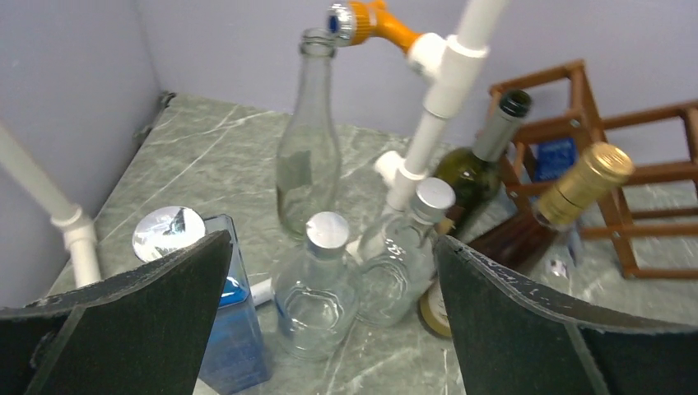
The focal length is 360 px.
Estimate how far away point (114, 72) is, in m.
0.526
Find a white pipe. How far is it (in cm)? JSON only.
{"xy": [71, 220], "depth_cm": 44.1}
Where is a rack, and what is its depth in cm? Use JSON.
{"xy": [580, 123], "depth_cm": 41.2}
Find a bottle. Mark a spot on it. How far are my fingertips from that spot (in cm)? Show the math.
Where the fingertips would meet: at (333, 241), depth: about 14.9 cm
Bottle: at (309, 158), depth: about 40.3 cm
Forward = object depth - fingertip depth = 40.3 - 14.9 = 25.4 cm
Right of the fingertips: about -3.8 cm
Down from the fingertips: about -6.4 cm
Straight-line distance = sqrt(forward^2 + right^2 + down^2) = sqrt(25.4^2 + (-3.8)^2 + (-6.4)^2) = 26.5 cm
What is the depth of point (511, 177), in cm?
51.3
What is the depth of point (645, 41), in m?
0.489
